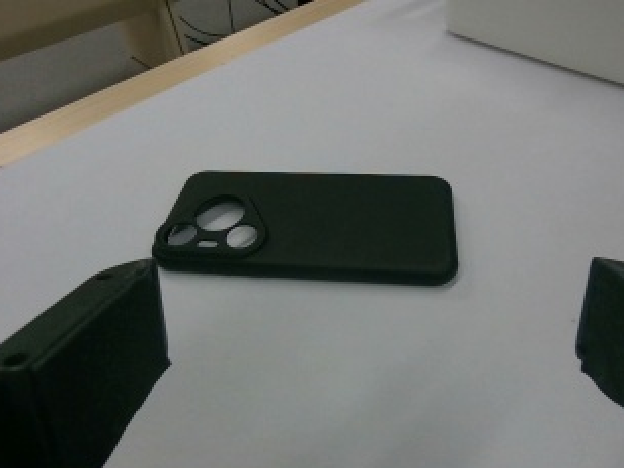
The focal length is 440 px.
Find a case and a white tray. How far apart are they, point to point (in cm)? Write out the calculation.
Case: pixel (313, 229), depth ≈ 24.1 cm
White tray: pixel (616, 39), depth ≈ 31.8 cm
Offset across the image ≈ 26.0 cm
Depth offset = 31.8 − 24.1 = 7.7 cm
Distance = √(offset across the image² + depth offset²) = √(26.0² + 7.7²) = 27.1 cm
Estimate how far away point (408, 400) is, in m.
0.183
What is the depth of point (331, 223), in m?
0.243
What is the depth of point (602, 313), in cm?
9.1
